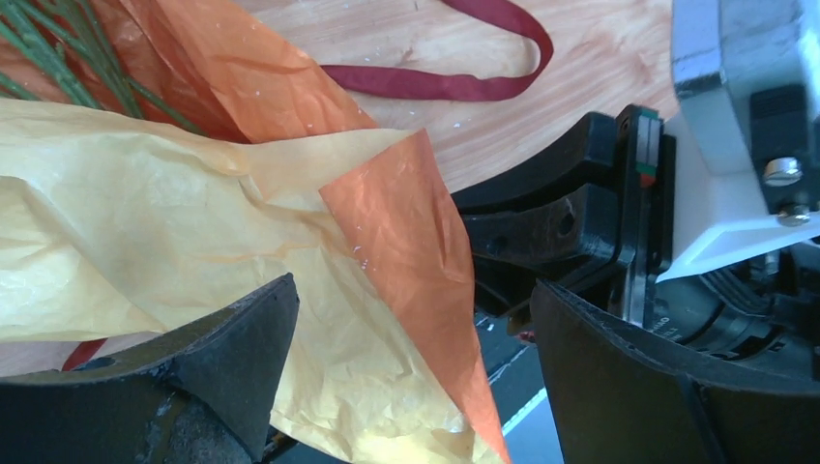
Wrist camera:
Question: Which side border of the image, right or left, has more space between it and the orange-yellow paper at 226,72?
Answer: Right.

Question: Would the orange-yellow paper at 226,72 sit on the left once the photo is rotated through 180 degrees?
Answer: No.

